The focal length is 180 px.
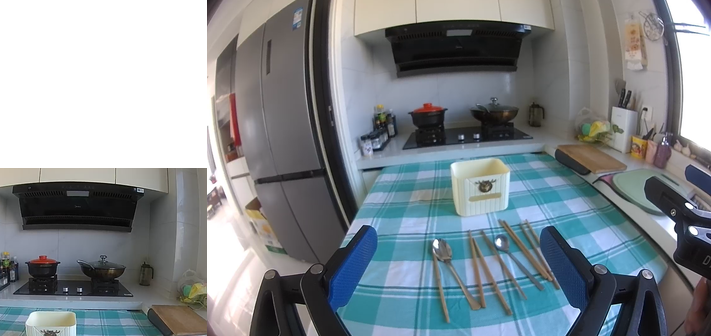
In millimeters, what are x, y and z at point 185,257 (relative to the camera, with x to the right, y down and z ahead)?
(545, 14, 1113)

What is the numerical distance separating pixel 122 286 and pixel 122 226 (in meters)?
0.488

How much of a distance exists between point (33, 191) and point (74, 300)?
0.767m

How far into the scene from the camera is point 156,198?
1.388m

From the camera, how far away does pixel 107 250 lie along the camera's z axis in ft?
5.078

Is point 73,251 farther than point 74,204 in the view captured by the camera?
Yes

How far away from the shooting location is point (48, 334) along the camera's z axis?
480mm

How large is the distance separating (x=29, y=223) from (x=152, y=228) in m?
1.013

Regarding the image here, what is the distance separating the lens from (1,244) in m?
1.355

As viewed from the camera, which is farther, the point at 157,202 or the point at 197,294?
the point at 157,202

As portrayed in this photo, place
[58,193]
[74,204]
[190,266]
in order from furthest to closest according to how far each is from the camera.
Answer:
[74,204] → [58,193] → [190,266]

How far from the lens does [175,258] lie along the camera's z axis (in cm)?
110.7

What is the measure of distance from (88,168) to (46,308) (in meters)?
0.932

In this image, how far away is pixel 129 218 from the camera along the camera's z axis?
1421 mm

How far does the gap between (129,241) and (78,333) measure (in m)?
1.038

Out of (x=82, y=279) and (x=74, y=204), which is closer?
(x=74, y=204)

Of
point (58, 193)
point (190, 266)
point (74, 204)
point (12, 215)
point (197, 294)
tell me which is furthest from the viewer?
point (12, 215)

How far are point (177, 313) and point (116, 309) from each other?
1.153 ft

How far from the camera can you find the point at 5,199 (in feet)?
4.535

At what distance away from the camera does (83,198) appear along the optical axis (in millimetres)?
1310

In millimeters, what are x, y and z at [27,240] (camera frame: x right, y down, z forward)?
(-639, -124, 1456)

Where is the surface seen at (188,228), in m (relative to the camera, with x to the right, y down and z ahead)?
(0.559, -0.185, 1.109)

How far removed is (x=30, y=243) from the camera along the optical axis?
146.1 centimetres
